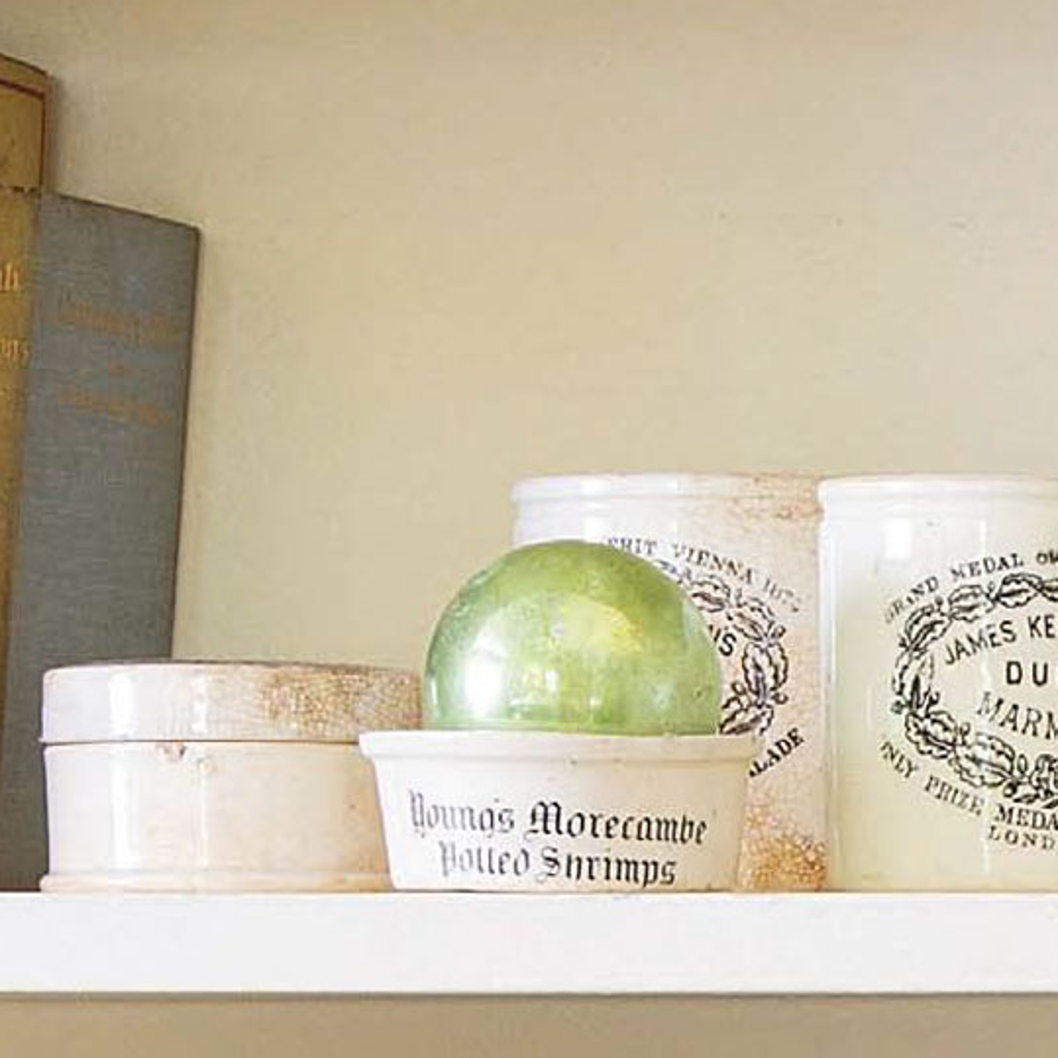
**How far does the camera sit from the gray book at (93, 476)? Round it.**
1.3 metres

